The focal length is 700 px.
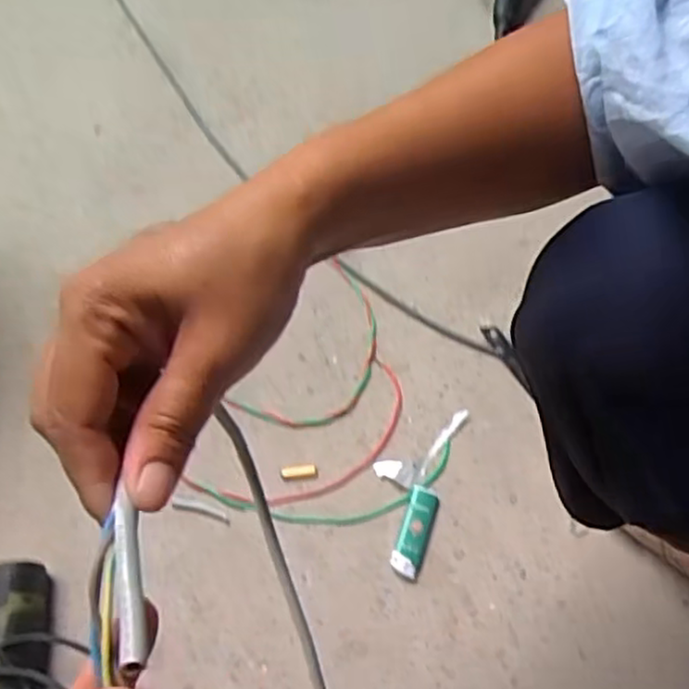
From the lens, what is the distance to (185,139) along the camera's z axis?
856 millimetres

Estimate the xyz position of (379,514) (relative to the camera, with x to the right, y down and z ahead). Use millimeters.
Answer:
(32, 156, 641)

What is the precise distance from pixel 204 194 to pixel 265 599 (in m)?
0.471

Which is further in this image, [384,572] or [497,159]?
[384,572]

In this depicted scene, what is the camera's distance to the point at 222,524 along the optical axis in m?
0.649

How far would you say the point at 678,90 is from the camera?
249 millimetres

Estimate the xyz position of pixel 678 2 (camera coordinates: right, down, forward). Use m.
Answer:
(0.130, -0.133, 0.272)

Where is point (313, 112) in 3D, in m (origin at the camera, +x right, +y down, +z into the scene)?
(-0.040, -0.296, 0.890)

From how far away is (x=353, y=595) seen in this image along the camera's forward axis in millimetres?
609

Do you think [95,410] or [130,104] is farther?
[130,104]

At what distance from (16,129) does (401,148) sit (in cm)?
77.2

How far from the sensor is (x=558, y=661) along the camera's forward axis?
571 millimetres

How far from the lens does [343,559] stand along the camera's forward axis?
0.625 m

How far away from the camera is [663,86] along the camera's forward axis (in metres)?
0.251

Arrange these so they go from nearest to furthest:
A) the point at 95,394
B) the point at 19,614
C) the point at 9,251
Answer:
the point at 95,394, the point at 19,614, the point at 9,251

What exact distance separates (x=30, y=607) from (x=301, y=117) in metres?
0.618

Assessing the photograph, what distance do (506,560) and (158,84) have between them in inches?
27.68

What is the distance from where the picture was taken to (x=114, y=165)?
837 mm

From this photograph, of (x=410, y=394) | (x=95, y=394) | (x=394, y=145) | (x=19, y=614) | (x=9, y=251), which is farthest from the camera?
(x=9, y=251)

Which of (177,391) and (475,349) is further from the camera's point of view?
(475,349)

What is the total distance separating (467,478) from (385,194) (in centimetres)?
42.2

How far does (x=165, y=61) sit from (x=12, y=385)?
1.502 feet

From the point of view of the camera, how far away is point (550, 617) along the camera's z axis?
23.13 inches
